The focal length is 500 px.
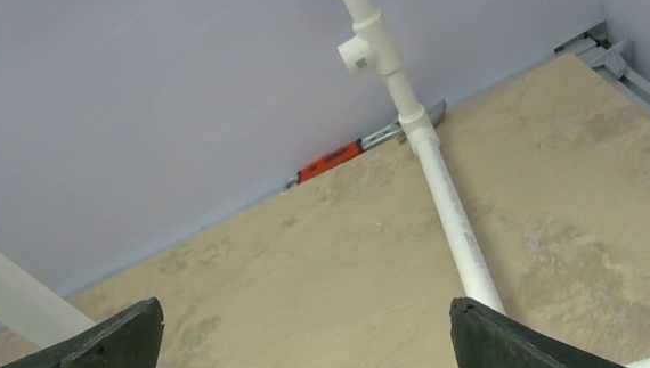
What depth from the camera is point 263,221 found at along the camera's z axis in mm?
671

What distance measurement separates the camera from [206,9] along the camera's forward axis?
59.0cm

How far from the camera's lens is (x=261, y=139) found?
694 mm

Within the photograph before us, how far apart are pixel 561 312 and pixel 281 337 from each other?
0.27 m

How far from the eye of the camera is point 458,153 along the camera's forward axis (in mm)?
579

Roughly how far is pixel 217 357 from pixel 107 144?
0.34 meters

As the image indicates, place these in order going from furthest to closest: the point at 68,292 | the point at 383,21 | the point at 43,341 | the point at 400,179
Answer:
the point at 68,292, the point at 400,179, the point at 383,21, the point at 43,341

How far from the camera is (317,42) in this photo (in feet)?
2.05

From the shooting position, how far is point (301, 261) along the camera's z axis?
0.58m

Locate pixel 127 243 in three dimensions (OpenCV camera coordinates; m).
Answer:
(-0.318, 0.095, 0.780)

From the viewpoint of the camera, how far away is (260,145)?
700 mm

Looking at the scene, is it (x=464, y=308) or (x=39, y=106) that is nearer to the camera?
(x=464, y=308)

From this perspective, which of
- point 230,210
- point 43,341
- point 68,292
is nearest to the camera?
point 43,341

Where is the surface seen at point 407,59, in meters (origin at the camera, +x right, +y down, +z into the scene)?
(0.104, -0.157, 0.645)

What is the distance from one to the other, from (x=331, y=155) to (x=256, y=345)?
0.983 ft

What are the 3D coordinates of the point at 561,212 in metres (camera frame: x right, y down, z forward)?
(0.216, 0.027, 0.456)

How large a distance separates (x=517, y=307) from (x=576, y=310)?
0.146ft

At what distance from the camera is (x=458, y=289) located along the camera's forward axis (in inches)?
17.62

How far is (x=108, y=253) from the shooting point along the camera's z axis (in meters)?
0.79

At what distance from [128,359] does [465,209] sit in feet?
1.46

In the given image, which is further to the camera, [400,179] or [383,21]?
[400,179]

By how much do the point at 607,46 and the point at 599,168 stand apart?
0.23m

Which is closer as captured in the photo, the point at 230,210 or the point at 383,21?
the point at 383,21
